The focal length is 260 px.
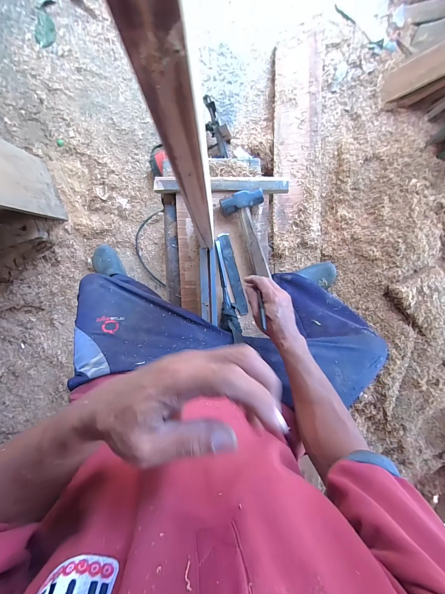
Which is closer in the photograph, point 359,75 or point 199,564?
point 199,564

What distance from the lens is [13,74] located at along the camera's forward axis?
1.057 metres

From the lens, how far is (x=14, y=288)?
1.094m

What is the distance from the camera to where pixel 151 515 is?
195mm

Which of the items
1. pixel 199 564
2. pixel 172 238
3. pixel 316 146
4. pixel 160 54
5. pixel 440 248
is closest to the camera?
pixel 160 54

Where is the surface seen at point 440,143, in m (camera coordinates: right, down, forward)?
(0.832, -0.583, 0.980)

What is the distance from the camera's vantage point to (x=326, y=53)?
1156 millimetres

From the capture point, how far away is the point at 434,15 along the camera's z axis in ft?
3.707

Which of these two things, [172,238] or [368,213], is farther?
[368,213]

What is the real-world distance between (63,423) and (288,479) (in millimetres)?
228

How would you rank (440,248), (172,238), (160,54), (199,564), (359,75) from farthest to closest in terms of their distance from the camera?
1. (359,75)
2. (440,248)
3. (172,238)
4. (199,564)
5. (160,54)

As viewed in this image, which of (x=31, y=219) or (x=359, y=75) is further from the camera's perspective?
(x=359, y=75)

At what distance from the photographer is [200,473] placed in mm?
259

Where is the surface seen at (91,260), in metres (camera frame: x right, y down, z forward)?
(-0.567, -0.159, 1.113)

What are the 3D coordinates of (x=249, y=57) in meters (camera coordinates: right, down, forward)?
(0.117, -1.049, 1.130)

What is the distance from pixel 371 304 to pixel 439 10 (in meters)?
1.358

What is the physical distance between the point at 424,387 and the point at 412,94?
1.180 meters

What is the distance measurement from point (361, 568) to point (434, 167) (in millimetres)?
1246

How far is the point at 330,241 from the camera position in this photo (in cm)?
99.7

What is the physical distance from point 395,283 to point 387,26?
120.1 centimetres

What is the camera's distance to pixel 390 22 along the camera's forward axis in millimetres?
1148

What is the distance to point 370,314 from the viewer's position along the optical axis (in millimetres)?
896

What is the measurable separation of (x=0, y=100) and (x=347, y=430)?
5.354 ft
